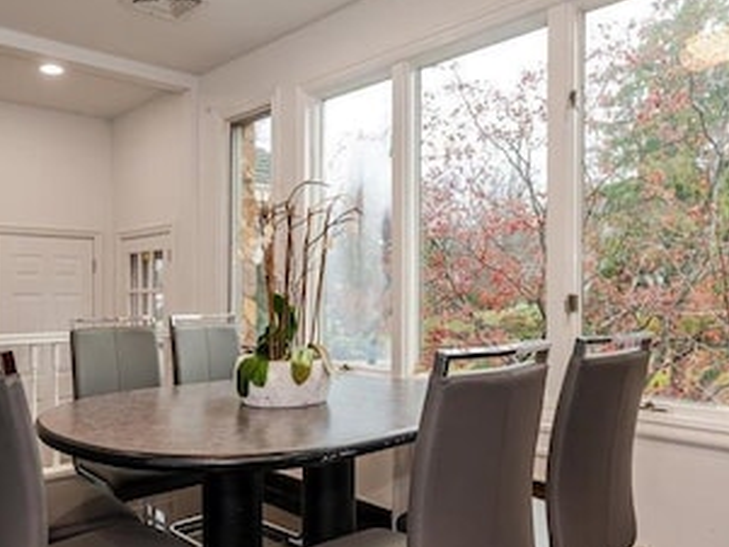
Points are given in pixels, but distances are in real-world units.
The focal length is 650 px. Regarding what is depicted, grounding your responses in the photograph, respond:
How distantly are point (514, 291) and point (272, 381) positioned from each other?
1.38m

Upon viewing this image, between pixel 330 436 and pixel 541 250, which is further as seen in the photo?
pixel 541 250

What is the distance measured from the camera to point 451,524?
1311 millimetres

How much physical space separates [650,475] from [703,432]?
0.83ft

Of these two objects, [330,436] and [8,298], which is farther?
[8,298]

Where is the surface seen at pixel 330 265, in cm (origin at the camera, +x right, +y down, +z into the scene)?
(-24, -4, 401)

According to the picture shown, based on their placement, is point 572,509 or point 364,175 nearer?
point 572,509

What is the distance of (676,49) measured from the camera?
9.00 feet

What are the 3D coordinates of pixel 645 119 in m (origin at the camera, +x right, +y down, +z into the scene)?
(1.04, -0.58, 2.78)

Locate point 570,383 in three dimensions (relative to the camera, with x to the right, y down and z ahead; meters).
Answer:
(0.49, 0.28, 1.72)

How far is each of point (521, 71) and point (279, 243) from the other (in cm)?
168

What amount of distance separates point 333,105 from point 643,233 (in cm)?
199

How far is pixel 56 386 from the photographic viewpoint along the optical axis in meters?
3.75

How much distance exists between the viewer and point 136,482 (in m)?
2.37

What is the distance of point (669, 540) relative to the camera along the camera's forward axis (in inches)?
99.2

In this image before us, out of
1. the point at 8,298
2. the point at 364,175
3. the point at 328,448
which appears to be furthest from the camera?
the point at 8,298

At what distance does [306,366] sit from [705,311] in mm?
1476

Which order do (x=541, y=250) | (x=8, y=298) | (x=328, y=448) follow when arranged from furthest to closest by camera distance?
(x=8, y=298) > (x=541, y=250) > (x=328, y=448)

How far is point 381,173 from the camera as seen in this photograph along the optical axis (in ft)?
12.2

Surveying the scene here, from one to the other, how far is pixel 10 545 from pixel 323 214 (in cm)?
289

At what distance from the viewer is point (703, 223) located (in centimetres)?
264

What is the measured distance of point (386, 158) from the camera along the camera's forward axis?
3706mm

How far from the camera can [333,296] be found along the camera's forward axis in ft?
13.0
